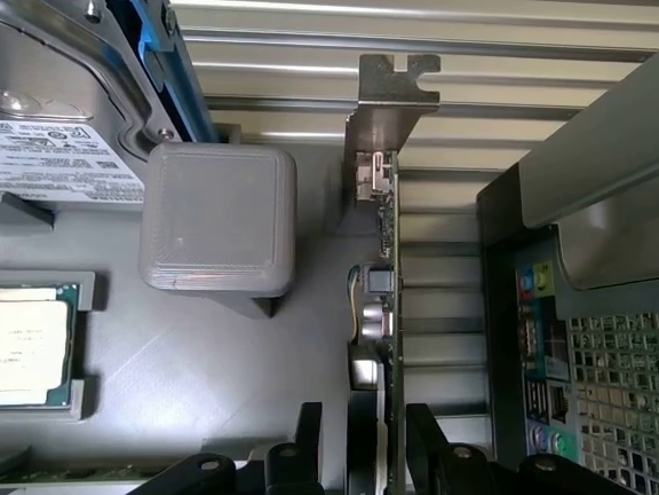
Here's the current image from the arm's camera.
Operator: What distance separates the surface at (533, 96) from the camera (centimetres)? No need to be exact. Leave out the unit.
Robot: 26
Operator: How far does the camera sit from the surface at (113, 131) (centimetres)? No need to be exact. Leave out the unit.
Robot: 13
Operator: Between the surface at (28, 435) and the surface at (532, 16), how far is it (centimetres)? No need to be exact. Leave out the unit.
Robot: 35
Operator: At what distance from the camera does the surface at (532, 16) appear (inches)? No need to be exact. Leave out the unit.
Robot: 11
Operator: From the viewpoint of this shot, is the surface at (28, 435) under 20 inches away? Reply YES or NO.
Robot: YES
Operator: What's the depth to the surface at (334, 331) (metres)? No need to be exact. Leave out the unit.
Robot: 0.22
